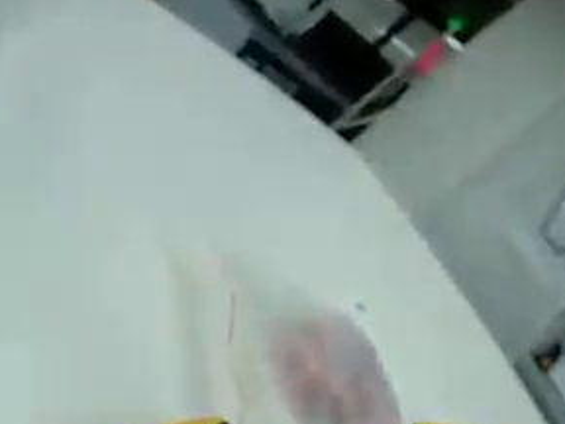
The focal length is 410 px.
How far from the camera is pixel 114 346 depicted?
12.7cm

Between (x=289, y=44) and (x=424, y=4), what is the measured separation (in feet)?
6.700

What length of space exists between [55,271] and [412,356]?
0.300 meters

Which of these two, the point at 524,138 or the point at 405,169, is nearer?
the point at 524,138

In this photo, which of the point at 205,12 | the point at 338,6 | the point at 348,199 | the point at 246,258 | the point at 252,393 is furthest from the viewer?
the point at 338,6

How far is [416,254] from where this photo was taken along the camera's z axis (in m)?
0.679

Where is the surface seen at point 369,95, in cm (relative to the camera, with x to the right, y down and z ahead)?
(56.2, -76.7, 261.0)

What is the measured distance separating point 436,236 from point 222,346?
2.536 m

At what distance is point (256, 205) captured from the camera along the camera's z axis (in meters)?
0.302

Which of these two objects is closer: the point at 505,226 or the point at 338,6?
the point at 505,226

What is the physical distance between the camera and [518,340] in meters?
2.130

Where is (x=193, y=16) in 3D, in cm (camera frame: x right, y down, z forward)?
(-50.7, -109.7, 212.3)

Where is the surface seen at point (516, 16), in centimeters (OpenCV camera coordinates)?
(157.7, -137.1, 230.7)

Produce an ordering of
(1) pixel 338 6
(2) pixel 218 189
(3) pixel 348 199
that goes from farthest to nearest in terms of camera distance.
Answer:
(1) pixel 338 6 > (3) pixel 348 199 > (2) pixel 218 189

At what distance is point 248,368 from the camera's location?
6.75 inches

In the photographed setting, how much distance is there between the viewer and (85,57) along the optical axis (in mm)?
250

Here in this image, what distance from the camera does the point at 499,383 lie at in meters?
0.539

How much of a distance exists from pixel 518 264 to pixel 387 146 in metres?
1.125

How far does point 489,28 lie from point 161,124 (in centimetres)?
285.8

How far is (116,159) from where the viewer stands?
0.203 meters

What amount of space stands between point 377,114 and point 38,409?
9.063 feet

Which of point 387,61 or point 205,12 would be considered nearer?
point 205,12

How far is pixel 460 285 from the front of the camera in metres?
2.374
